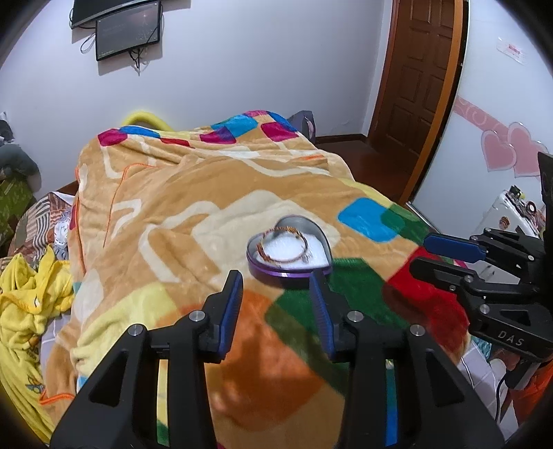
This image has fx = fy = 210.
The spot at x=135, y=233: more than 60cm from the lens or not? Nope
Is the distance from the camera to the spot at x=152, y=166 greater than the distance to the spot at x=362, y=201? Yep
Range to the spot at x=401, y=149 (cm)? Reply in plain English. Along the camera's viewing axis, the spot at x=401, y=149 is 166.6cm out.
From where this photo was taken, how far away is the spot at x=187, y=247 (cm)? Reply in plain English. The range from the camera to the spot at x=187, y=247 is 26.9cm.
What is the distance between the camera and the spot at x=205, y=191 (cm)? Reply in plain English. Along the camera's viewing axis, the spot at x=205, y=191 is 33.6cm out.
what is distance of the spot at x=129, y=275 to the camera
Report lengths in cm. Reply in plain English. The distance between the lens and the spot at x=129, y=275 is 22.5cm.
